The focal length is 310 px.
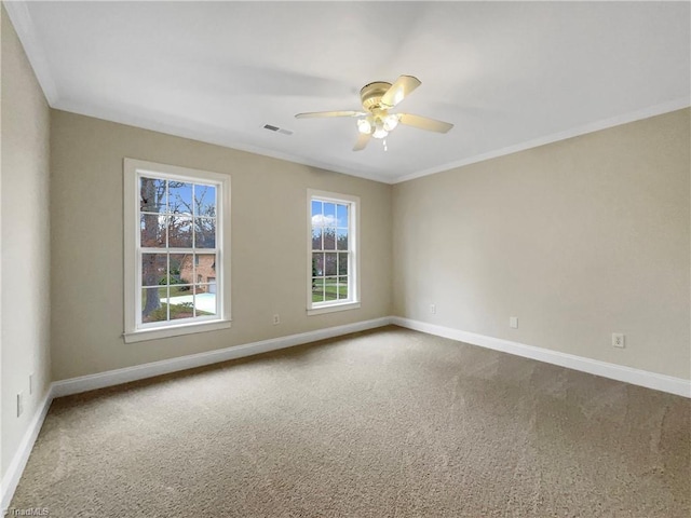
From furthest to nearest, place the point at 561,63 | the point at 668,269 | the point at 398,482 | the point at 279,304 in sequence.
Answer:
1. the point at 279,304
2. the point at 668,269
3. the point at 561,63
4. the point at 398,482

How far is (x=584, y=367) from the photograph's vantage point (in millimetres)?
3195

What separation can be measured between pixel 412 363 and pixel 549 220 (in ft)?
7.29

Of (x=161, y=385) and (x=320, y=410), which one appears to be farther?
(x=161, y=385)

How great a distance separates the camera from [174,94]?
2.56m

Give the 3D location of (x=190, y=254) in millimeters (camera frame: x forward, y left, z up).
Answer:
(3424, 1717, 54)

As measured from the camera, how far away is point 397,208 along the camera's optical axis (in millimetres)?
5266

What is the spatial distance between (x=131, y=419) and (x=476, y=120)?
3.90 m

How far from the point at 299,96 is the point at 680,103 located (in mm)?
3237

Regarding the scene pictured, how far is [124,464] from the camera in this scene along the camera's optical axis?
1785mm

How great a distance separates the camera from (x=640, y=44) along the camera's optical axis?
1938mm

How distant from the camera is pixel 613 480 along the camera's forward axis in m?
1.65

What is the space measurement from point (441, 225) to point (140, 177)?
12.4 feet

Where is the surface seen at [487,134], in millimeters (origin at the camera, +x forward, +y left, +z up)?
(3377, -1552, 1363)

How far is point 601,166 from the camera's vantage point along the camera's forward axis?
3102 millimetres

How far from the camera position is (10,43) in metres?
1.67

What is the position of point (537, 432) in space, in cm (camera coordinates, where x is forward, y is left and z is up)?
(211, -131, -118)

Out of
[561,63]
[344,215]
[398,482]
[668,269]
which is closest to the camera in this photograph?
[398,482]

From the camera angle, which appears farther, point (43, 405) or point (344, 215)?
point (344, 215)

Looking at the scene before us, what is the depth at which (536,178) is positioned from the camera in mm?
3590

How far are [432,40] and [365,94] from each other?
1.90ft

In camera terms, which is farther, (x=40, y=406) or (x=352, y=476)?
(x=40, y=406)

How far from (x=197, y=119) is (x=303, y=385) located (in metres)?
2.77
